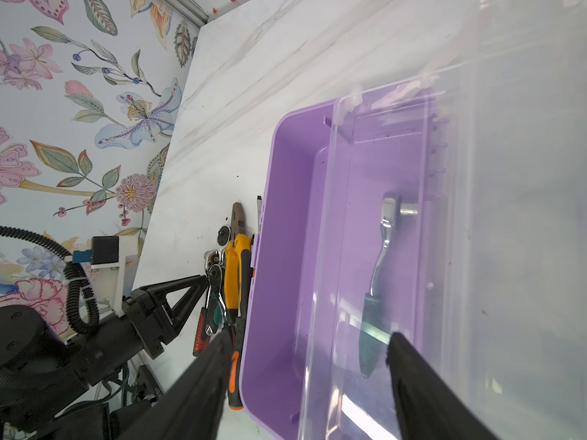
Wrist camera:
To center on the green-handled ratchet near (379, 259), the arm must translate right.
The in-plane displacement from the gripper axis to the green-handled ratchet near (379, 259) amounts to 0.07 m to the right and 0.05 m down.
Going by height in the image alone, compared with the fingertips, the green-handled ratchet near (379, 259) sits higher.
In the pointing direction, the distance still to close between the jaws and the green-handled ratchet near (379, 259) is 0.12 m.
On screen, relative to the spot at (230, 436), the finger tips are higher.
